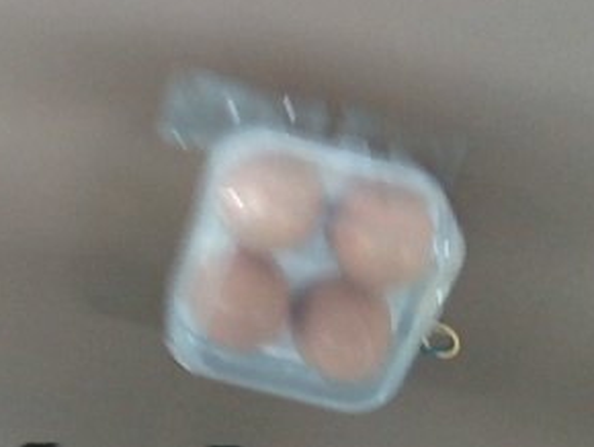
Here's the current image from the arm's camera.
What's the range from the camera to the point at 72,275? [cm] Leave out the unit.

36.6

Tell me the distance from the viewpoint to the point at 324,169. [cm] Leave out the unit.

33.6

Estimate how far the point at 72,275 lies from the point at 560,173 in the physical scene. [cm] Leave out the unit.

22.7

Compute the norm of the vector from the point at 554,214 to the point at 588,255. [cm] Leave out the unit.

2.8

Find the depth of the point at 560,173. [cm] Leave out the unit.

37.3

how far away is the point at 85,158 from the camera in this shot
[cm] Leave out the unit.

34.3

